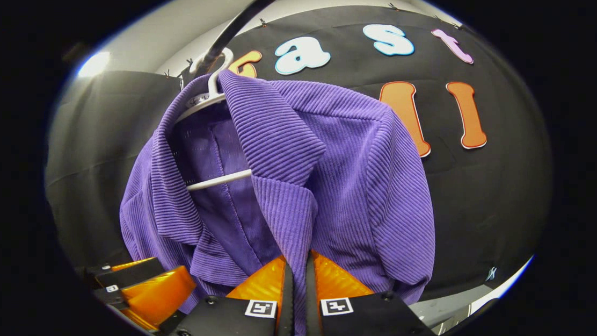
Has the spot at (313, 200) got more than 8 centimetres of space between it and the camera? yes
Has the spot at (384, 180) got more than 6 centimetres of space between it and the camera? yes
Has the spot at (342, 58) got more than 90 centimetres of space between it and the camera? no
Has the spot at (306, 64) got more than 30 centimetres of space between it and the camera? yes
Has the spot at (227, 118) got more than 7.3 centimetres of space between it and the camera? yes
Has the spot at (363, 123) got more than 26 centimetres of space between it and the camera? no
